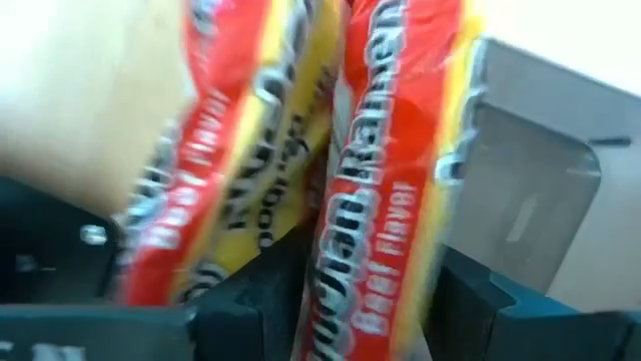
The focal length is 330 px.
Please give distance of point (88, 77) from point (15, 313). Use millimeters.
181mm.
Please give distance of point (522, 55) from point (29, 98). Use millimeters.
267mm.
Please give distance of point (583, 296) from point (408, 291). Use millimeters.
189mm.
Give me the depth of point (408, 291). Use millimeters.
67mm.
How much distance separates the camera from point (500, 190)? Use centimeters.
18cm.
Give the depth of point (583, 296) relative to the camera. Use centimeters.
19cm.
